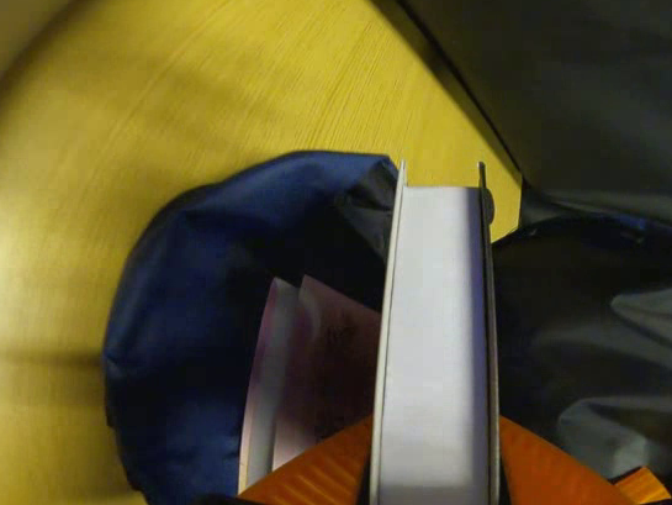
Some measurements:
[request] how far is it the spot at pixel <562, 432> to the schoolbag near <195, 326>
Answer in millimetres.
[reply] approx. 198 millimetres
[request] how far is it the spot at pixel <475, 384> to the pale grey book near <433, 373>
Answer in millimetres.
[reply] approx. 13 millimetres
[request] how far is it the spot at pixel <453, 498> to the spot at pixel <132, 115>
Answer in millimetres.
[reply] approx. 226 millimetres
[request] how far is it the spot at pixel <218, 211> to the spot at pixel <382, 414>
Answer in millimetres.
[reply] approx. 144 millimetres
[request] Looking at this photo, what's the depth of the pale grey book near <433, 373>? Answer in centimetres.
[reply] approx. 10.9 centimetres
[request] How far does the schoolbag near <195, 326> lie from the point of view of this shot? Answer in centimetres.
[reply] approx. 19.8 centimetres
